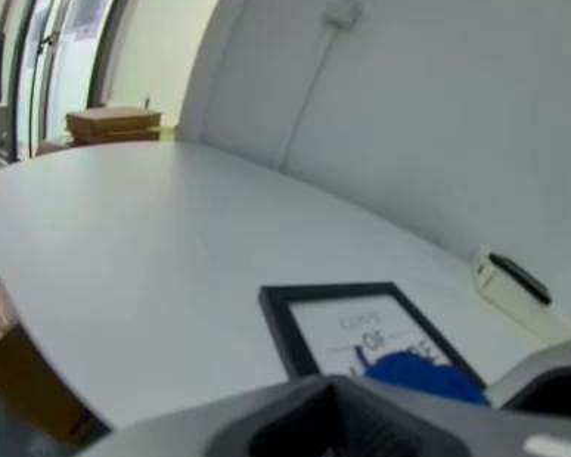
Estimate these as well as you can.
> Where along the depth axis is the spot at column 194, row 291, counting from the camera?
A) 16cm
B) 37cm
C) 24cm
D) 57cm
A)
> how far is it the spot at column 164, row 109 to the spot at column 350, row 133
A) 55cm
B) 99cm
B)
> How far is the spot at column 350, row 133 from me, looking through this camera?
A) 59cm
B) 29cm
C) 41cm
A)
